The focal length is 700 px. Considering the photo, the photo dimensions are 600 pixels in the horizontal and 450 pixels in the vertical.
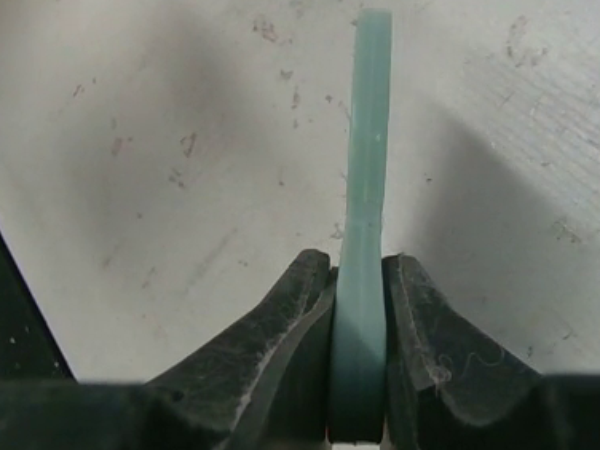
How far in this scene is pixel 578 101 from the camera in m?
0.28

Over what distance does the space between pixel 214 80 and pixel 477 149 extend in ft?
0.56

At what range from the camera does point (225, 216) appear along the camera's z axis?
38.1 cm

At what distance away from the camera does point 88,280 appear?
433mm

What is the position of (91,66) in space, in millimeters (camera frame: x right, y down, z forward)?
(-137, -106, 469)

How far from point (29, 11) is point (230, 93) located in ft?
0.72

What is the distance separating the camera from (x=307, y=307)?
109 millimetres

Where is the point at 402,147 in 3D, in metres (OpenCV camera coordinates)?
(0.050, -0.037, 0.326)

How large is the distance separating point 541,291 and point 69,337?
11.21 inches

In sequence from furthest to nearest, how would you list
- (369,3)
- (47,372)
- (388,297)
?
(47,372)
(369,3)
(388,297)

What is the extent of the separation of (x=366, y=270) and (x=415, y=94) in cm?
21.5

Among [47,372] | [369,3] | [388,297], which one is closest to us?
[388,297]

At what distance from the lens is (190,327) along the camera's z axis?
381mm

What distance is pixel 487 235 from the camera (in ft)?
0.97

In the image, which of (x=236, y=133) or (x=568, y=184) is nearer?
(x=568, y=184)

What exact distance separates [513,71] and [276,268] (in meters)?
0.15

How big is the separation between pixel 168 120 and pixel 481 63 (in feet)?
0.64

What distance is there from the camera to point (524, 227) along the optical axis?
28.7 centimetres

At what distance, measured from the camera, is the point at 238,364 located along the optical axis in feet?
0.28

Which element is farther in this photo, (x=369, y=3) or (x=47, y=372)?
(x=47, y=372)

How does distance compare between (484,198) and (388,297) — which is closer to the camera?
(388,297)

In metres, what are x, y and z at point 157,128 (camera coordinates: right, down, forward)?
(-0.084, -0.058, 0.423)

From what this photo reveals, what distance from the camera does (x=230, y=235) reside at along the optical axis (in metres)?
0.38
